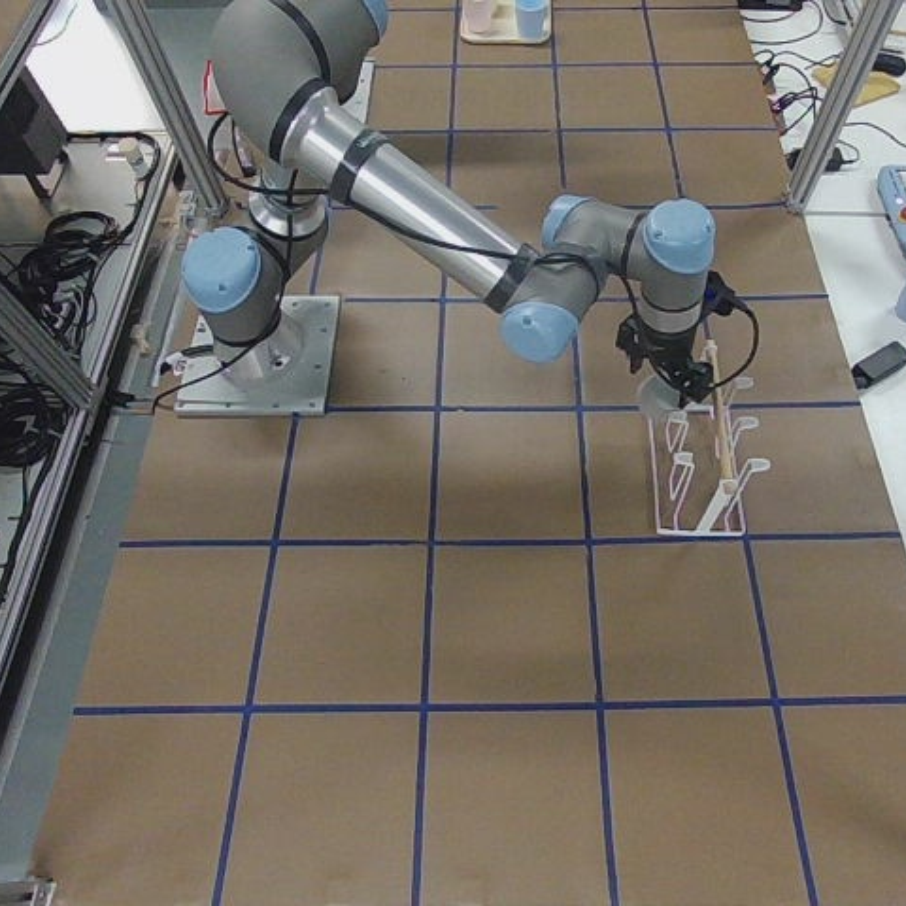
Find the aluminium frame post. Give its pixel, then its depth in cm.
(865, 44), 111.3 cm
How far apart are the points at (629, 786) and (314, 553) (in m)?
0.549
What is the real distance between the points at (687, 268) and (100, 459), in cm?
192.1
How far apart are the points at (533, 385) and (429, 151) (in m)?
0.643
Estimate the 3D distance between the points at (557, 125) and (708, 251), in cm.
93.8
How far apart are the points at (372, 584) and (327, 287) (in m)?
0.592
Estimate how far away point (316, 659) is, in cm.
97.7
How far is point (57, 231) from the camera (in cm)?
228.1
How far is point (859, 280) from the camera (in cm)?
141.1
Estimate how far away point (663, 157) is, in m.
1.492
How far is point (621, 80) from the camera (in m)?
1.628
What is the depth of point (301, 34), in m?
0.694
